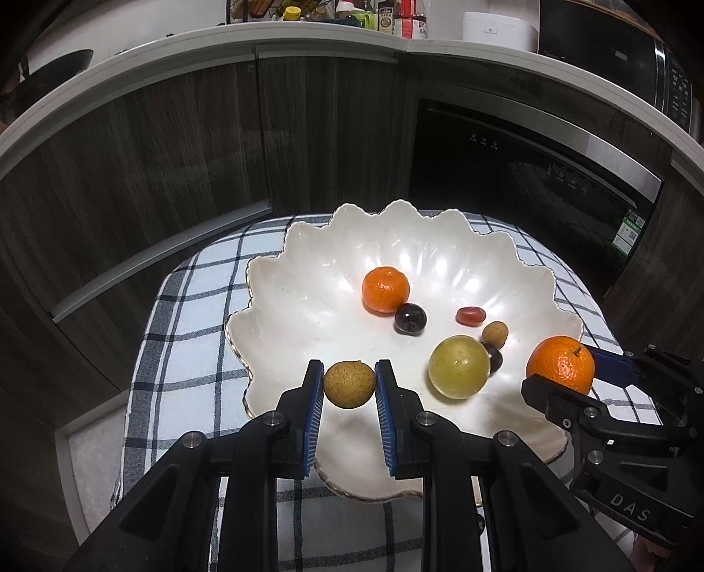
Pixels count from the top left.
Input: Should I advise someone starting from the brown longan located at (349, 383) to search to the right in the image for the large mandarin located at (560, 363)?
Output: Yes.
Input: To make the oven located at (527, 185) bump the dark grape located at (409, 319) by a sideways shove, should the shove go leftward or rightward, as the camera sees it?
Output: Leftward.
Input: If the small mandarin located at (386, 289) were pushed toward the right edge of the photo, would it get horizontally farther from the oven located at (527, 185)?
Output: No.
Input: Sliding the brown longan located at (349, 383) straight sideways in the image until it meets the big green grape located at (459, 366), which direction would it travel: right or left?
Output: Right.
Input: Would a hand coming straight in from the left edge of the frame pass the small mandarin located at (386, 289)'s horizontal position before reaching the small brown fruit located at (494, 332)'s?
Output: Yes.
